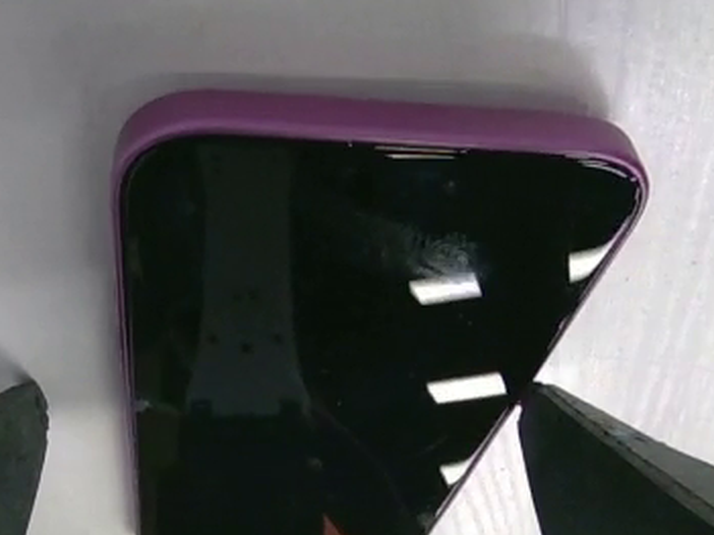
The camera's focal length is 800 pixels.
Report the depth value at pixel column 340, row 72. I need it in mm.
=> Roughly 98 mm.
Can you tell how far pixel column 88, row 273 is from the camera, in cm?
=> Somewhere near 11.8 cm.
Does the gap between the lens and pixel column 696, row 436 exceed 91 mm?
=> Yep
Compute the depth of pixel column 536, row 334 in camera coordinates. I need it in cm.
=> Close to 13.2 cm.
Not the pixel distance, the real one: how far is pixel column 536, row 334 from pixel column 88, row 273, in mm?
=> I'd say 71 mm.
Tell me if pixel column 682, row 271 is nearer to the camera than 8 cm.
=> Nope
